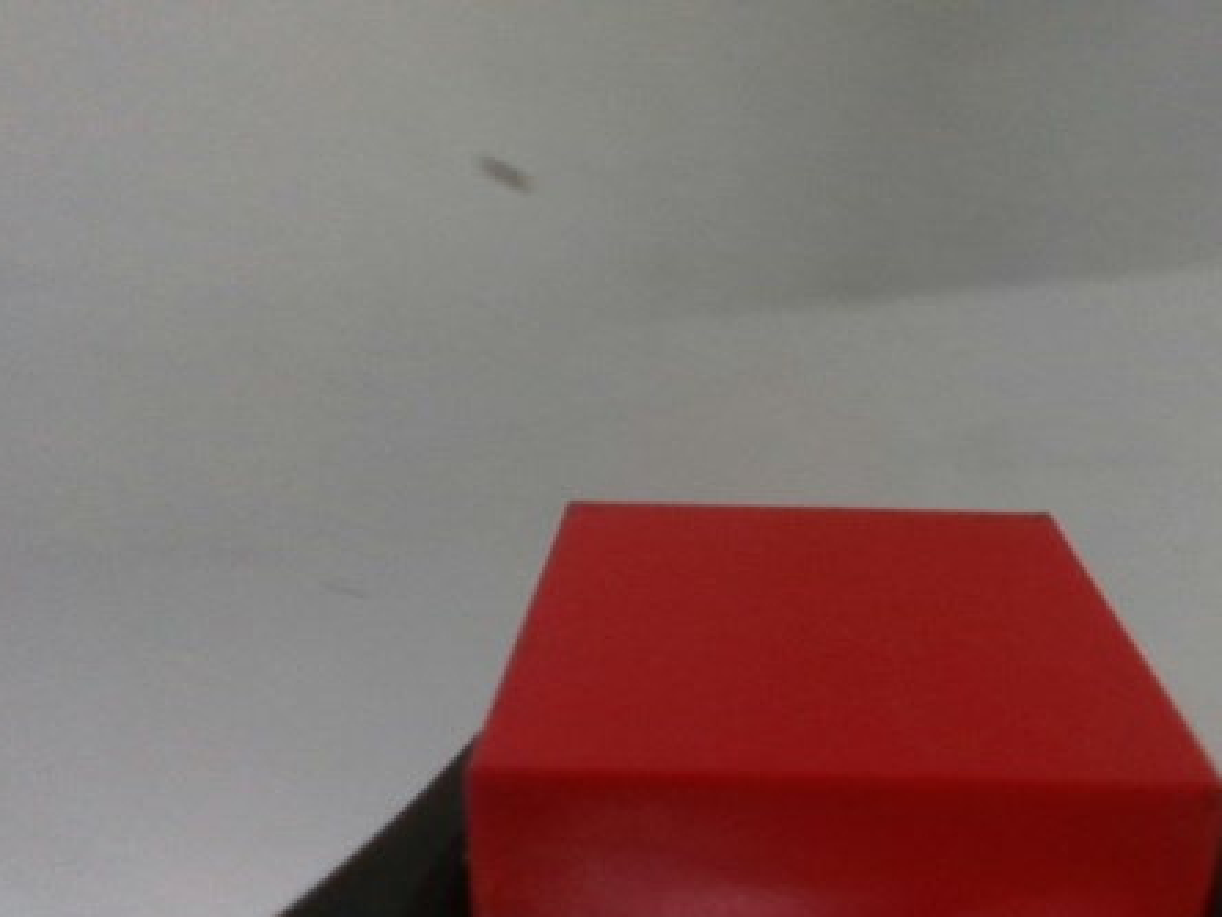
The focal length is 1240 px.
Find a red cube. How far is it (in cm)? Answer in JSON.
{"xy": [843, 775], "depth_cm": 8.3}
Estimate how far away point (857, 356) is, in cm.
19.0
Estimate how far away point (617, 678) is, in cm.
9.4
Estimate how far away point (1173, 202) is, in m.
0.187
